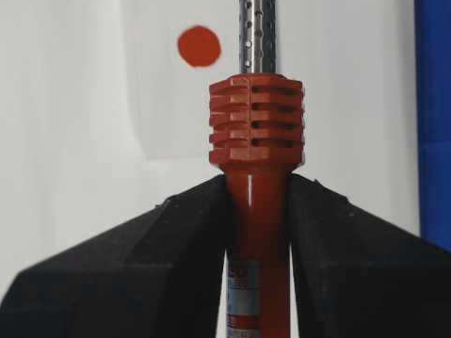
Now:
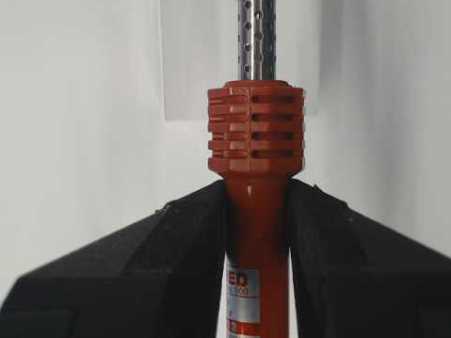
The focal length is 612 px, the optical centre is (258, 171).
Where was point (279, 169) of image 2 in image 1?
moved
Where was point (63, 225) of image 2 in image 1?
hidden
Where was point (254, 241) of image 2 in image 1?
moved
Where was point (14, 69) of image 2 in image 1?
[33, 132]
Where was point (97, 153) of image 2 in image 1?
[96, 197]
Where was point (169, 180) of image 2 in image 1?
hidden
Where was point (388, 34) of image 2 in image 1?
[321, 96]
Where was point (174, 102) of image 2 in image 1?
[156, 154]
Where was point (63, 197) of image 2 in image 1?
[69, 234]
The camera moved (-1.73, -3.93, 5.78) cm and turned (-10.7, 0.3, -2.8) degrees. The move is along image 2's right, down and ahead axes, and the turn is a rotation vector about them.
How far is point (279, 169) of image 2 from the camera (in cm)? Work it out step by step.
In image 1: it moved, so can't triangulate
Estimated depth ≈ 14.8 cm
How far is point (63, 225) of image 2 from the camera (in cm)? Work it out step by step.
In image 1: hidden, so can't triangulate
Estimated depth ≈ 23.8 cm
